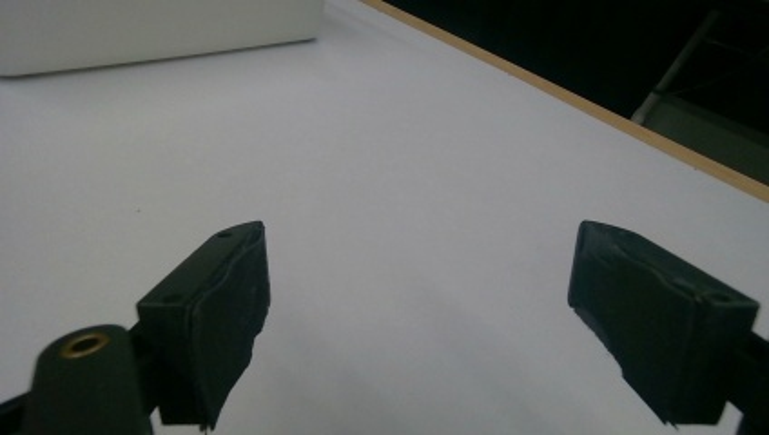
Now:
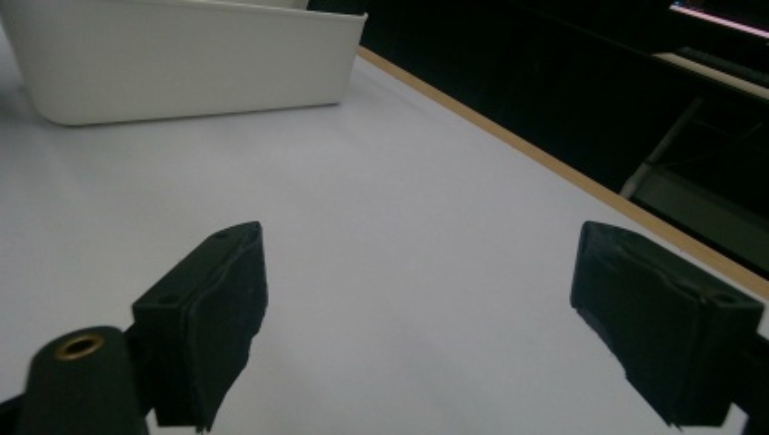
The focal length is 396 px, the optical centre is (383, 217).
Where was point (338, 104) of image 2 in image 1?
[314, 39]
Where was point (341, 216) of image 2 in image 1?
[322, 157]
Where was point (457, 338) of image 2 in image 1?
[454, 275]
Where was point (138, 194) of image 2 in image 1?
[92, 148]
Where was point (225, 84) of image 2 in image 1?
[183, 22]
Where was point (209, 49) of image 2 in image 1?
out of view
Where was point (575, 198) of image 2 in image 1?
[580, 123]
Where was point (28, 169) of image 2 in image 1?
out of view
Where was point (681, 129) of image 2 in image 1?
[692, 51]
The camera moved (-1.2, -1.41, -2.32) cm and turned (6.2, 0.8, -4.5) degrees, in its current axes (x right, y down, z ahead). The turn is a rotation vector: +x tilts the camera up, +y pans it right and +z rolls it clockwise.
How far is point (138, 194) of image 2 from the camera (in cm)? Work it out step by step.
In image 1: (92, 148)
Lens distortion: small
Corrected for the turn = (92, 148) rotated by (-6.2, -0.8, 4.5) degrees = (93, 168)
Disparity in x = 93 − 138 = -45 px
Pixels from centre = 93 − 383 = -290 px
Depth = (focal length × move right − pixels from centre × move ahead) / disparity = (396 × (-1.2) − (-290) × (-2.32)) / (-45) = (-475.2 − 672.8) / (-45) = -1148 / (-45) = 25.5 cm
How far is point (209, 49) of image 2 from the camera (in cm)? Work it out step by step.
In image 1: out of view, so can't triangulate
Depth ≈ 30.5 cm
